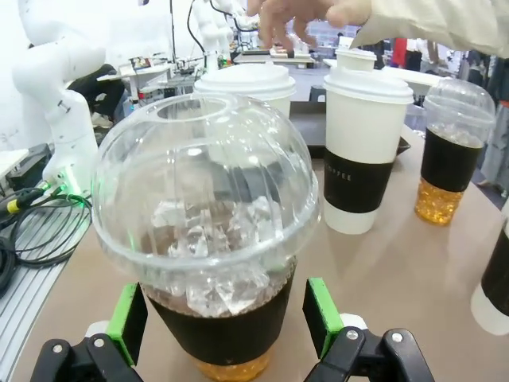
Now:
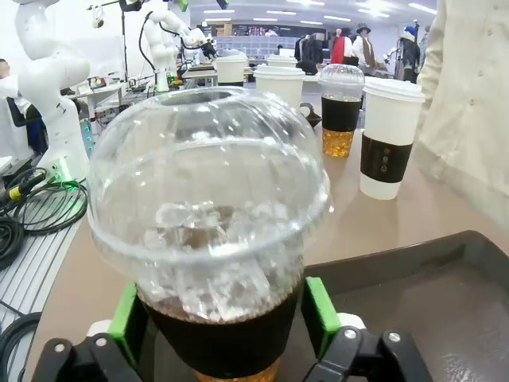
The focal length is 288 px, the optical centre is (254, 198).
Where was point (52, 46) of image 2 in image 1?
[56, 30]
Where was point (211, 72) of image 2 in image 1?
[266, 57]
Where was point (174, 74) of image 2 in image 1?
[227, 57]
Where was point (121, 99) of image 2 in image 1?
[168, 81]
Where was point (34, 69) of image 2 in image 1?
[32, 58]
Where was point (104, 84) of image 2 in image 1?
[149, 65]
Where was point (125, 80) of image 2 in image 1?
[172, 61]
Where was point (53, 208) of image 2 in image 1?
[54, 230]
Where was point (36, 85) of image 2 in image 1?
[31, 80]
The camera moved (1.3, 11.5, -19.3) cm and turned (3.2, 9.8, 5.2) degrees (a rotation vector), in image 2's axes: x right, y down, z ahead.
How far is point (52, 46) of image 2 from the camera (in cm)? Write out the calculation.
In image 1: (56, 30)
Lens distortion: too large to triangulate
Depth: about 60.1 cm
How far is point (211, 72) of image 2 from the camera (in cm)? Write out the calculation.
In image 1: (266, 57)
Lens distortion: too large to triangulate
Depth: about 237.0 cm
